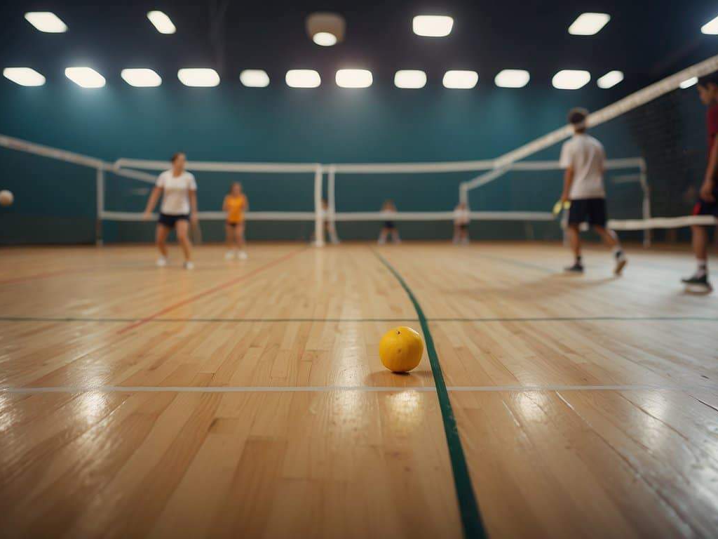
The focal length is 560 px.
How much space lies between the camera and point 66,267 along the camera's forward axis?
22.2ft

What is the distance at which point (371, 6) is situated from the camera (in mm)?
9855

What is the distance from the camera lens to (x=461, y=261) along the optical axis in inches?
327

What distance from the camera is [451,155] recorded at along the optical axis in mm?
17770

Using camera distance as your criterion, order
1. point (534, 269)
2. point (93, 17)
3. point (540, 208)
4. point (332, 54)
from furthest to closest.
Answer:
point (540, 208) > point (332, 54) > point (93, 17) > point (534, 269)

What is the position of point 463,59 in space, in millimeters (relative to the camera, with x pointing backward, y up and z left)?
(-12609, 4726, -2352)

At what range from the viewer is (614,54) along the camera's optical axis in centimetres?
1196

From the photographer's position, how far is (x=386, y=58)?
42.4 feet

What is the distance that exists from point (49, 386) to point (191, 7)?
31.2ft

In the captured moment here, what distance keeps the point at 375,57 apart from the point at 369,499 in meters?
12.9

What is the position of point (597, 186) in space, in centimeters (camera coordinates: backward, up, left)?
(-592, 87, -249)

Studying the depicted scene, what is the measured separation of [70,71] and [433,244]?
34.5 ft

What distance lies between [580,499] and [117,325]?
256 centimetres

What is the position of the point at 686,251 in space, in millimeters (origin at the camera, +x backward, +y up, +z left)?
(-10511, 331, -6054)

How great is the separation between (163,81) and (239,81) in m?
2.24

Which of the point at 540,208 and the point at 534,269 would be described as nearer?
the point at 534,269

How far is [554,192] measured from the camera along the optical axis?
14.9m

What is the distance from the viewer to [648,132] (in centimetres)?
894

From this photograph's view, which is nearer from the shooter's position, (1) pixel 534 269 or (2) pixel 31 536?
(2) pixel 31 536

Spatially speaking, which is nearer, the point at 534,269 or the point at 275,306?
the point at 275,306

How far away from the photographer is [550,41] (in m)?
11.3

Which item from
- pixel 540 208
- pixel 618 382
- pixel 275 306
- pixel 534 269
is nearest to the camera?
pixel 618 382

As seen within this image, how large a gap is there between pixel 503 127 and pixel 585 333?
52.9 ft
